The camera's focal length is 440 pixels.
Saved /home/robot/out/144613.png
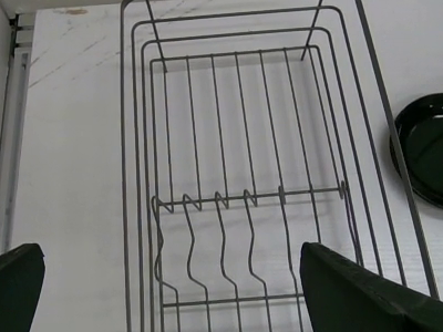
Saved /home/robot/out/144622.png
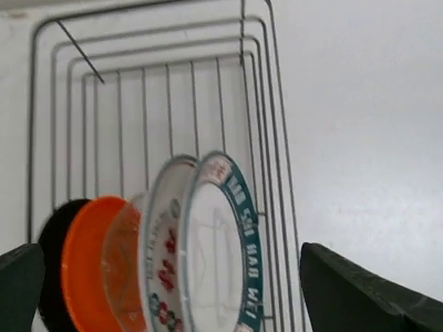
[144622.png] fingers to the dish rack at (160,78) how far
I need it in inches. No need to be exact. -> 17 inches.
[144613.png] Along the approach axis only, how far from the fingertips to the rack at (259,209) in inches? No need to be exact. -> 9 inches.
